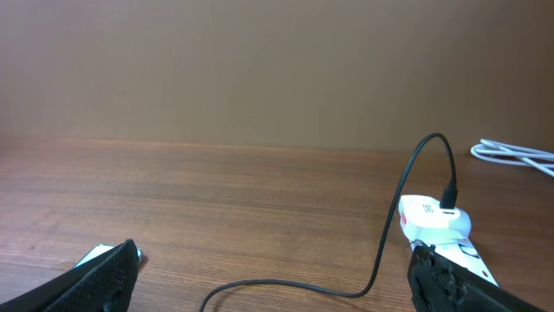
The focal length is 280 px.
**Question:** Where along the depth axis is the spot at (263,198), counting from the camera in m? A rough figure will do. Tell me briefly.
**Answer:** 0.46 m.

**Question:** Where along the depth axis is the socket at (433,220), counting from the camera in m? A rough figure will do. Tell me briefly.
**Answer:** 0.32 m.

**Question:** Where along the depth axis is the spot at (261,164), counting from the camera in m? A rough figure will do. Tell me briefly.
**Answer:** 0.57 m.

**Question:** Where along the depth axis is the spot at (325,230), counting from the camera in m? A rough figure will do. Tell me briefly.
**Answer:** 0.39 m.

**Question:** Where along the depth axis is the spot at (372,288), counting from the camera in m? A rough figure will do. Tell me briefly.
**Answer:** 0.30 m.

